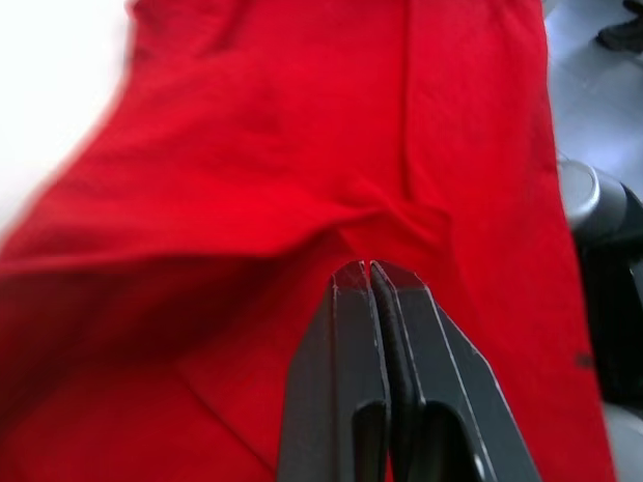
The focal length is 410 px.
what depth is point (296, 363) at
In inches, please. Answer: Approx. 2.5 in
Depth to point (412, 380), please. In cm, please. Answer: Approx. 6.0 cm
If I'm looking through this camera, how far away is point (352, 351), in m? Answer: Approx. 0.062 m
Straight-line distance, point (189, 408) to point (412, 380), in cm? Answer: Approx. 7.1 cm
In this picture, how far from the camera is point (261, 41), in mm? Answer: Approx. 179 mm
